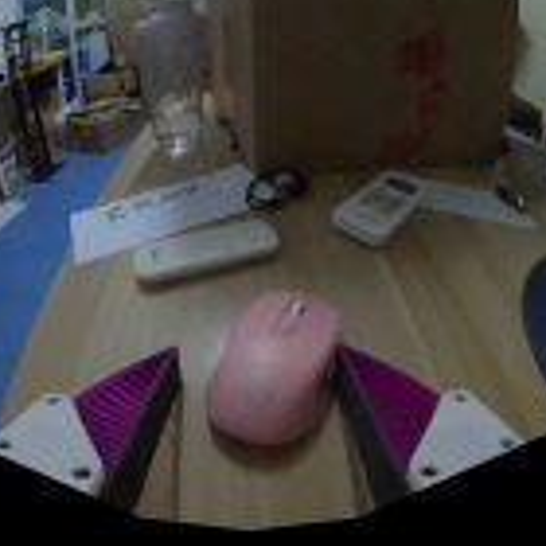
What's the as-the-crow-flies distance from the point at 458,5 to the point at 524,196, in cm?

27.8

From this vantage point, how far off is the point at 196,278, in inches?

10.5

